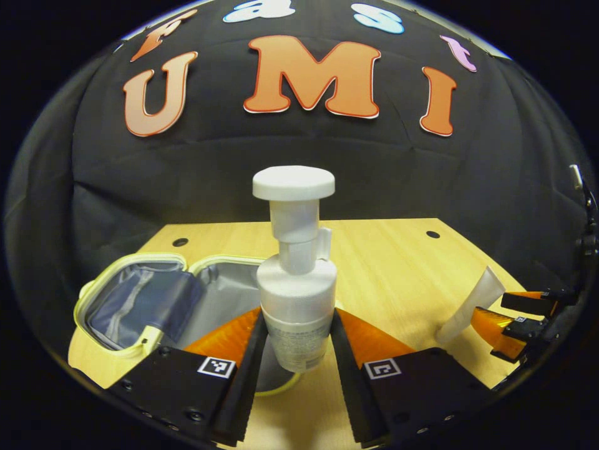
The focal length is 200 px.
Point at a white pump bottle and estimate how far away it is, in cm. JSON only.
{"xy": [296, 274], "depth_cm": 10.2}
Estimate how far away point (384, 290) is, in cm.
41.2
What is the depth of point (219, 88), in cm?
38.0
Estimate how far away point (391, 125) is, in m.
0.492
